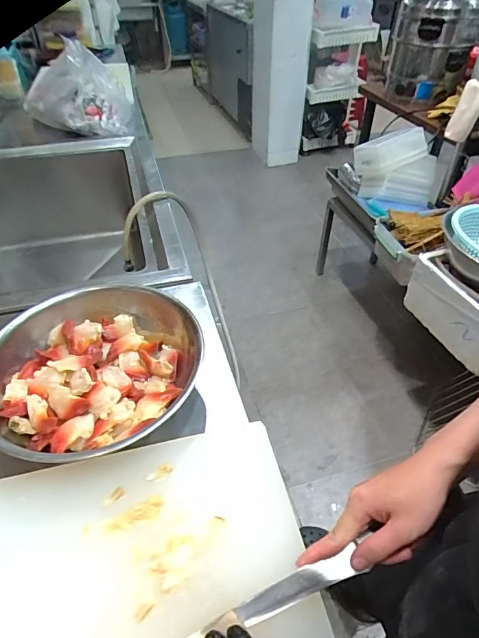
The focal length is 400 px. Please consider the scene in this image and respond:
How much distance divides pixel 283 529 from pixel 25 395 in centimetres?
35.3

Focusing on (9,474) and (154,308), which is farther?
(154,308)

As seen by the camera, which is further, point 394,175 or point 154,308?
point 394,175

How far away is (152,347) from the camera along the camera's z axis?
0.614 m

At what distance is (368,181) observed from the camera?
63.91 inches

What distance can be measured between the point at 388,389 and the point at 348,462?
1.244 feet

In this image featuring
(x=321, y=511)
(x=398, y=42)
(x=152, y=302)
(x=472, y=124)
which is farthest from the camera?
(x=398, y=42)

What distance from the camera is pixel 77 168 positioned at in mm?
1188

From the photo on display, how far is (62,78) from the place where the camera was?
1.110m

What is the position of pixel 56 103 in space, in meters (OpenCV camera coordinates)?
(-0.510, -0.602, 1.124)

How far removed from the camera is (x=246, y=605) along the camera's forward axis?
36.9 centimetres

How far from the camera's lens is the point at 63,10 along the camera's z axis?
1.576m

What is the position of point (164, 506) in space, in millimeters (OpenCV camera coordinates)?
(-80, 201, 431)

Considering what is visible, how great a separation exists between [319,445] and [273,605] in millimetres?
1107

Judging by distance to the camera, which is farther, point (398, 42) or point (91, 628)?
point (398, 42)

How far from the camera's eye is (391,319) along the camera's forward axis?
1.886 meters

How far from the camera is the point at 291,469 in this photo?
136.6 cm

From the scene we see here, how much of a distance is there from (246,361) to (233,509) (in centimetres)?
123.6

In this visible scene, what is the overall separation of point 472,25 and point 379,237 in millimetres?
1304

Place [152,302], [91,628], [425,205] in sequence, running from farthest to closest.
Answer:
[425,205], [152,302], [91,628]

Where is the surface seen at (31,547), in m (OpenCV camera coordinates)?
(-0.211, 0.232, 0.410)

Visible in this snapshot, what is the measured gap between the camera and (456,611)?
289mm

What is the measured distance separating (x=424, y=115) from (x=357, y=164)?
0.465 metres
